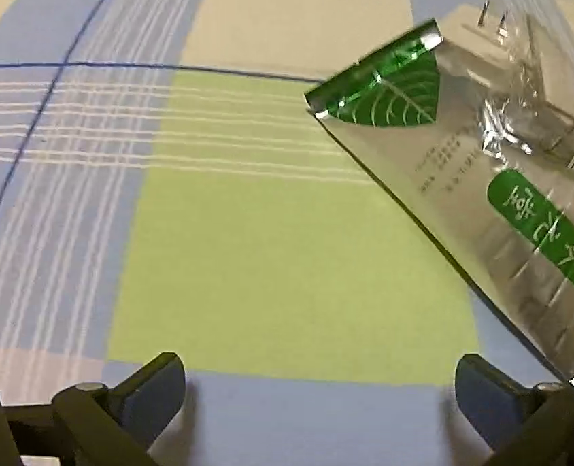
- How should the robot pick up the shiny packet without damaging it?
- Grip it gently, since the thin, flexible material could crumple or tear.
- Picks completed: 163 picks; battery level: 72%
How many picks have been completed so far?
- 163 picks
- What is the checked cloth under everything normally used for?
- It looks like a tablecloth, which is used to cover and protect a table.
- Which one is more in the foreground, the silver foil pouch @ [503, 204] or point [368, 186]?
- The silver foil pouch @ [503, 204].
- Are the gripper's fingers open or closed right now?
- Open, with fingers apart
